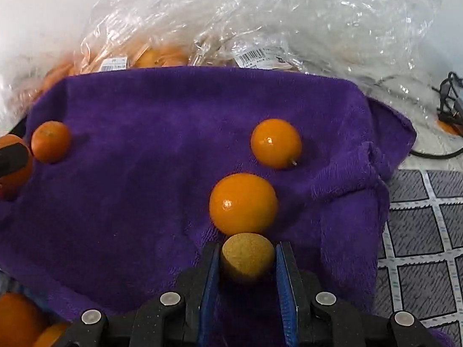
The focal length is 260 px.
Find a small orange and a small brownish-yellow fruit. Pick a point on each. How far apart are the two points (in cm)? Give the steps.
Small orange: at (244, 204), depth ≈ 12.3 cm
Small brownish-yellow fruit: at (247, 260), depth ≈ 10.8 cm
Offset across the image ≈ 2.3 cm
Depth offset = 12.3 - 10.8 = 1.5 cm
Total distance = sqrt(offset across the image^2 + depth offset^2) = sqrt(2.3^2 + 1.5^2) = 2.7 cm
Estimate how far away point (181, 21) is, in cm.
26.7
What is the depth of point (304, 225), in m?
0.140
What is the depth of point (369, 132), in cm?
14.7
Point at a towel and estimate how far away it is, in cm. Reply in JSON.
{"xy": [141, 191], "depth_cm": 16.2}
